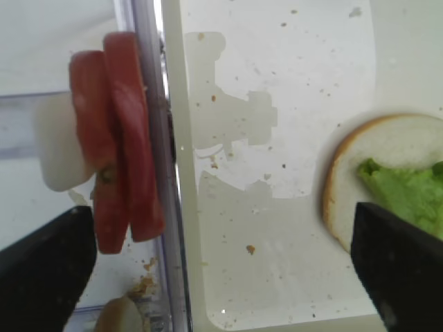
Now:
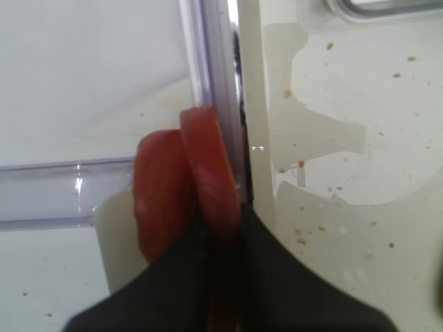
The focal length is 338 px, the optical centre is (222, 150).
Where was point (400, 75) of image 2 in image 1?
[286, 24]
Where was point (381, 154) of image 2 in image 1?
[274, 90]
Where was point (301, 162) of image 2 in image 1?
[213, 96]
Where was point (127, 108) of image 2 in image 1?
[55, 44]
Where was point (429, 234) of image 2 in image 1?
[311, 155]
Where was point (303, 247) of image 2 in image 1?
[216, 171]
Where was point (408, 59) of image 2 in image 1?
[290, 11]
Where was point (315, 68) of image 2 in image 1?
[221, 15]
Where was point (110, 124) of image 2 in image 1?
[39, 59]
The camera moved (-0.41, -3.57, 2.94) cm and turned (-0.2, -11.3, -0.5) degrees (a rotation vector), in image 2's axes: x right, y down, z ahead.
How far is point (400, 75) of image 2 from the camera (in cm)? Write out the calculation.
Same point in image 1: (286, 24)
Lens distortion: small
Corrected for the turn = (286, 24) rotated by (0.2, 11.3, 0.5) degrees = (360, 16)
Parallax in y = 16 - 75 = -59 px
Pixels from centre = 16 - 150 = -134 px
Depth = (focal length * move down - pixels from centre * move ahead) / parallax = (338 * (-3.57) - (-134) * 2.94) / (-59) = (-1206.66 - (-393.96)) / (-59) = -812.7 / (-59) = 13.8 cm
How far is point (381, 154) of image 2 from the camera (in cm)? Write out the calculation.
Same point in image 1: (274, 90)
Lens distortion: small
Corrected for the turn = (274, 90) rotated by (0.2, 11.3, 0.5) degrees = (346, 86)
Parallax in y = 86 - 154 = -68 px
Pixels from centre = 86 - 150 = -64 px
Depth = (focal length * move down - pixels from centre * move ahead) / parallax = (338 * (-3.57) - (-64) * 2.94) / (-68) = (-1206.66 - (-188.16)) / (-68) = -1018.5 / (-68) = 15.0 cm
